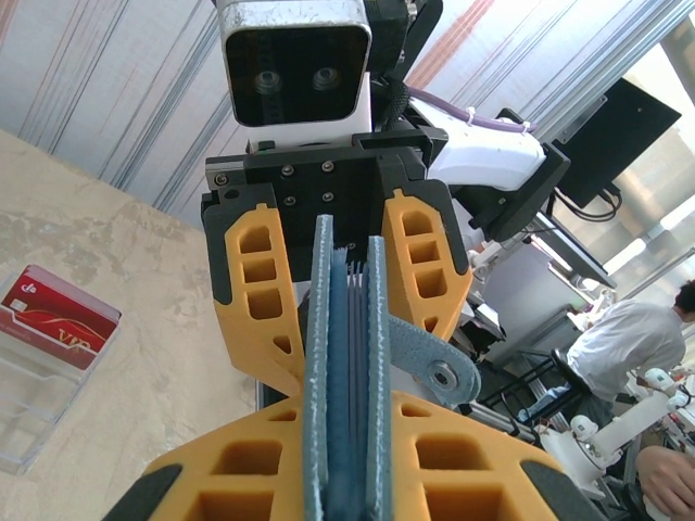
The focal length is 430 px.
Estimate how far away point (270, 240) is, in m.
0.15
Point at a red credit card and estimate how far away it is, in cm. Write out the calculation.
Pixel: (41, 306)
Opposite edges: (40, 348), (74, 286)
Span in pixels = √((74 − 40)² + (348 − 286)²) = 71 px
Physical span ≈ 6.1 cm
Distance from the camera = focal length × physical span / span in pixels = 430 × 6.1 / 71 = 36.9 cm
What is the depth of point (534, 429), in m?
1.04
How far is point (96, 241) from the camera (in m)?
0.55
